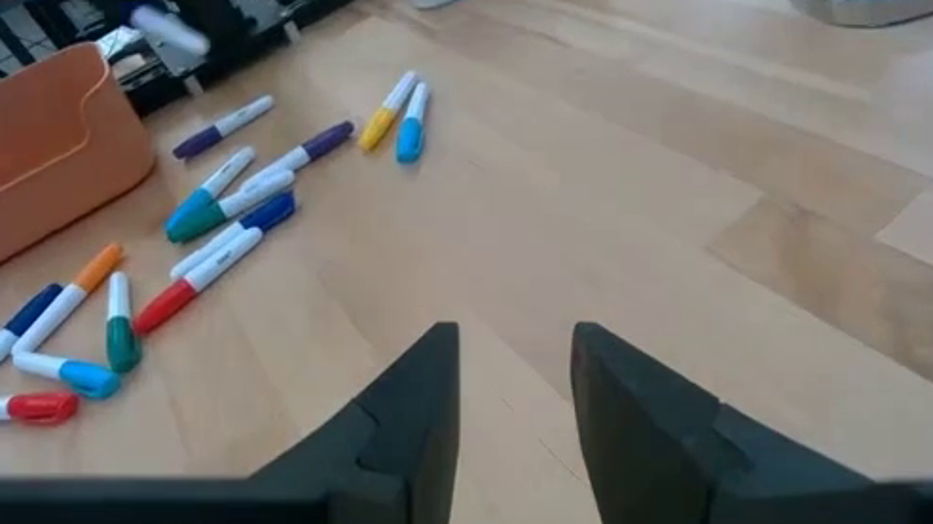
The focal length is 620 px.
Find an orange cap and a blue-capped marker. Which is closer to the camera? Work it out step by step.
Orange cap: at (99, 268), depth ≈ 38.3 cm
Blue-capped marker: at (91, 378), depth ≈ 30.9 cm
Compare the depths: 30.9 < 38.3
Answer: blue-capped marker
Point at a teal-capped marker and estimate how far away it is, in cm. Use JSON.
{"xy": [124, 354], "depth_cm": 31.7}
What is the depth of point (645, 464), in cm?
7.5
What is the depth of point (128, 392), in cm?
30.9
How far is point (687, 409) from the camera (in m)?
0.074
